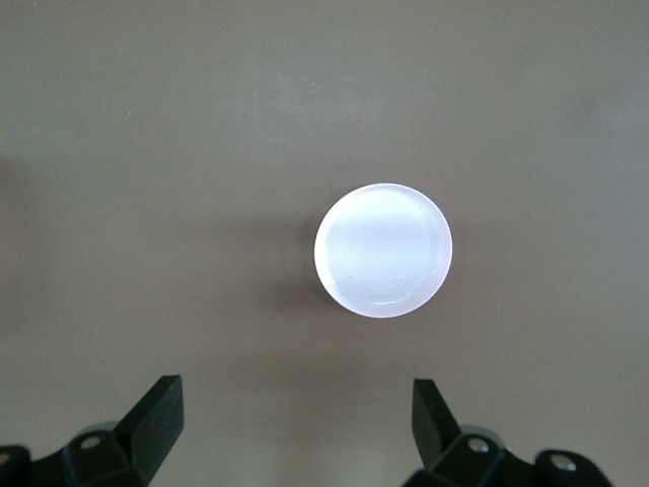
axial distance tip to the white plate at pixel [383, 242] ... 38 centimeters.
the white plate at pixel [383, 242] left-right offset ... Right 9 centimeters.
